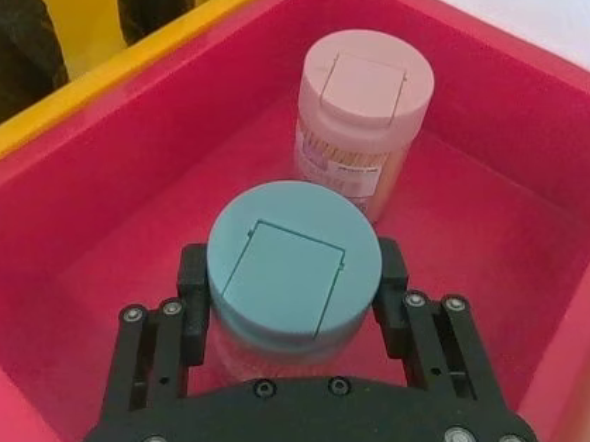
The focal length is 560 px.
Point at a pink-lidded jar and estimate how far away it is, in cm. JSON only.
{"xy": [368, 83], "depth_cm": 20.4}
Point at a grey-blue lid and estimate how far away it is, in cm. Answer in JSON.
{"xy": [292, 251], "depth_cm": 15.2}
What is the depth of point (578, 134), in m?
0.239
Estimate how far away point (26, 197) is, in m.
0.192
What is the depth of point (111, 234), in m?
0.244
